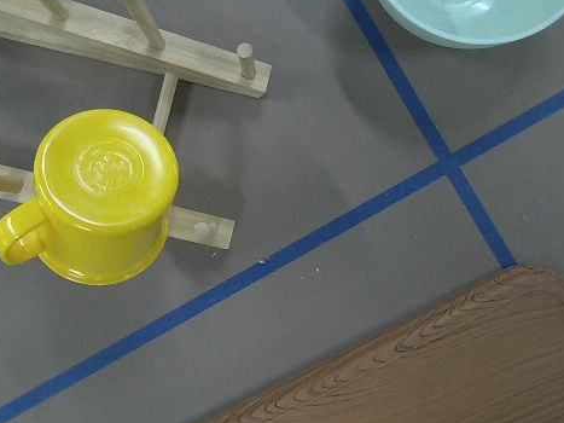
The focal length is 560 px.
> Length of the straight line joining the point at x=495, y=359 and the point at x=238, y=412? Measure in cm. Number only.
16.0
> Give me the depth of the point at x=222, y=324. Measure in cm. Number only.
36.0
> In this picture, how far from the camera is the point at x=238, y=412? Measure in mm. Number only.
349
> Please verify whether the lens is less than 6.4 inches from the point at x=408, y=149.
nope
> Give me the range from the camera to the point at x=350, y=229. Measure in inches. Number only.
14.3
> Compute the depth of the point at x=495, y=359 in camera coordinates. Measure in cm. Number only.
34.8
